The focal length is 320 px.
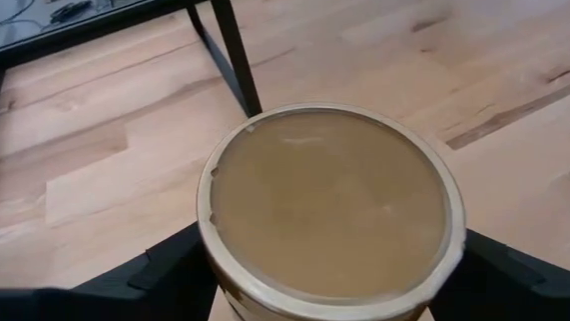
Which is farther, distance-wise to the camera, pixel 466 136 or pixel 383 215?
pixel 466 136

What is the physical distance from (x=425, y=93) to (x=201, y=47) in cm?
23.5

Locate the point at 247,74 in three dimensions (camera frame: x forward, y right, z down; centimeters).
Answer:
(22.4, -2.6, -5.9)

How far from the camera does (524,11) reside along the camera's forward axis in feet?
0.998

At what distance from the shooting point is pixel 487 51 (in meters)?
0.274

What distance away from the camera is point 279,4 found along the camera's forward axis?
39.0cm

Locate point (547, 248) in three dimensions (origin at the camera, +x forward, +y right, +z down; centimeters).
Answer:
(16.5, 13.5, 4.5)

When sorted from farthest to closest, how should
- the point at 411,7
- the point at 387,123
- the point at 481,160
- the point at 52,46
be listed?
1. the point at 52,46
2. the point at 411,7
3. the point at 481,160
4. the point at 387,123

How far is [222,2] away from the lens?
186mm

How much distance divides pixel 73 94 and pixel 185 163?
181mm

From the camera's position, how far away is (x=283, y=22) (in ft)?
1.177

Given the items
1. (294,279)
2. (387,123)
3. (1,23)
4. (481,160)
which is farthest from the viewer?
(1,23)

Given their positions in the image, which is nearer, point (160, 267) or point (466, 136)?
point (160, 267)

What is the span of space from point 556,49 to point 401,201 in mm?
288

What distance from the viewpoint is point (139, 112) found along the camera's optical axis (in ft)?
0.957

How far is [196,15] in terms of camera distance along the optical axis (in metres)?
0.402

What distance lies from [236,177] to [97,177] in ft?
0.709

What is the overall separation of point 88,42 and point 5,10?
10.769 feet

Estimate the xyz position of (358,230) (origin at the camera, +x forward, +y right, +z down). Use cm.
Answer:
(7.2, 1.6, 1.6)

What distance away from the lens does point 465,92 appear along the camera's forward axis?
0.246m

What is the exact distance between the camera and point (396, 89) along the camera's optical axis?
260 mm

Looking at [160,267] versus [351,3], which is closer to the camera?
[160,267]
